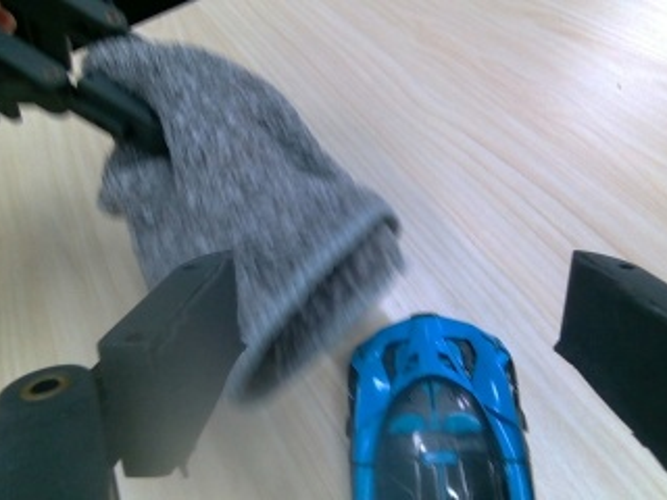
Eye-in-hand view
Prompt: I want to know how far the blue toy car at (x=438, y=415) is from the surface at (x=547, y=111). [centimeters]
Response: 20.3 centimeters

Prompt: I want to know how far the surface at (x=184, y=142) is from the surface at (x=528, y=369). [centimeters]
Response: 16.9 centimeters

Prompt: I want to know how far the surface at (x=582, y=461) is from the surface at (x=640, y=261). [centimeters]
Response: 10.0 centimeters

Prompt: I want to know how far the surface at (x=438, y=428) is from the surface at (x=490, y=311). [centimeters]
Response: 7.0 centimeters

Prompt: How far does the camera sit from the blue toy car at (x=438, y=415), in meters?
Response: 0.165 meters

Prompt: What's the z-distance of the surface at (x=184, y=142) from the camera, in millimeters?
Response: 171 millimeters

